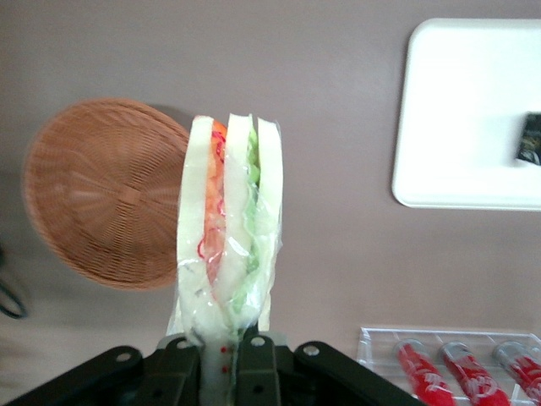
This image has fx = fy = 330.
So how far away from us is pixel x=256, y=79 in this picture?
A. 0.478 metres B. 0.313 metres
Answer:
A.
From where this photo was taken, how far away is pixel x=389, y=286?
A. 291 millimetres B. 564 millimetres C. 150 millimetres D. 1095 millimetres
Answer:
B.
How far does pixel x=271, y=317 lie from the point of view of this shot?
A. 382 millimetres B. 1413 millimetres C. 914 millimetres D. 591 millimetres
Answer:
D.
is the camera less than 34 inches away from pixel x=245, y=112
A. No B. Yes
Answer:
B.
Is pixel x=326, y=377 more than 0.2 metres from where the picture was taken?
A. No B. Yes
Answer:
A.
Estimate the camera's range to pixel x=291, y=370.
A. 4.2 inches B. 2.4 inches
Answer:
A.
